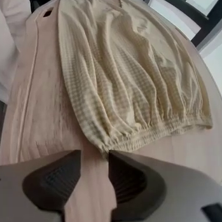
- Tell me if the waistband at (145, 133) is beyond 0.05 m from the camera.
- Yes.
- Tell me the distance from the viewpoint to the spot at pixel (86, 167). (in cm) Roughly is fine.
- 10 cm, roughly.
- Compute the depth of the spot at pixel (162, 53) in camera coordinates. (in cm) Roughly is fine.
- Depth: 21 cm.
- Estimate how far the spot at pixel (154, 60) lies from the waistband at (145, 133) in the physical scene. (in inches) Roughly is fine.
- Straight line: 6 in.
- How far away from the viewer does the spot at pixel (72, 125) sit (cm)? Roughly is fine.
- Estimated at 11 cm.
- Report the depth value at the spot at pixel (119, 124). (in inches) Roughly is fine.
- Around 5 in.
